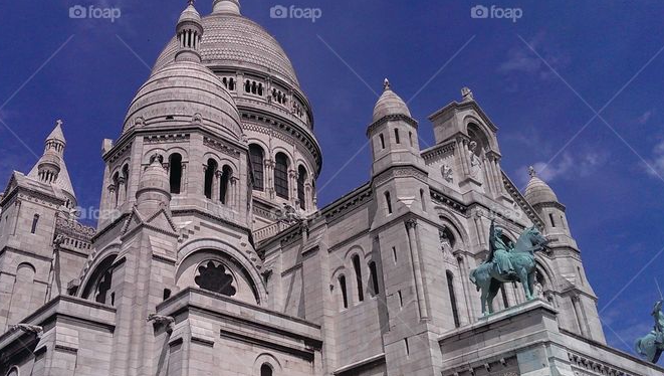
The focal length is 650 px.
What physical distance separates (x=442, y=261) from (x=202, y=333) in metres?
10.6

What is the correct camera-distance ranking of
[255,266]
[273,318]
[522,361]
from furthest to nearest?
[255,266] > [273,318] > [522,361]

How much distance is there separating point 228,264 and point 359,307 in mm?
7651

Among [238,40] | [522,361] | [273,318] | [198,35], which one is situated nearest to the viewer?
[522,361]

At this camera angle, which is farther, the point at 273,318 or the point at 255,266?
the point at 255,266

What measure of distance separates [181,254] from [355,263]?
8.23 metres

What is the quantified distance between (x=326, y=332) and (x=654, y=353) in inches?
619

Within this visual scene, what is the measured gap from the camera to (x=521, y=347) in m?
23.1

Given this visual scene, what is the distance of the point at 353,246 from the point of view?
30.8 meters

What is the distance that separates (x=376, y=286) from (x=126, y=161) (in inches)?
635

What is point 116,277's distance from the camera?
1119 inches

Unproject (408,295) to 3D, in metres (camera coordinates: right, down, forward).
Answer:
(3.05, 4.31, 26.61)

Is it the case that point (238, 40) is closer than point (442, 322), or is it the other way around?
point (442, 322)

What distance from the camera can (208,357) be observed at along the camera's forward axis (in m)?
24.5

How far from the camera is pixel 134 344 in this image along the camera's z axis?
84.8 feet

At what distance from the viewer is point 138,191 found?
31.1 m

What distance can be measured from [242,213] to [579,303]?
62.5 ft

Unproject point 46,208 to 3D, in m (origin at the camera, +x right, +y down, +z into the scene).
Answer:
(-15.17, 1.10, 33.48)

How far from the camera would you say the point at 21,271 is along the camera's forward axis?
31323 mm

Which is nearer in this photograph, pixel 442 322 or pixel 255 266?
pixel 442 322

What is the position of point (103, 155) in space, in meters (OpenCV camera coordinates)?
(-13.63, -1.96, 37.90)

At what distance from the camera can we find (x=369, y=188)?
31046mm

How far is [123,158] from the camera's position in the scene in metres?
36.2
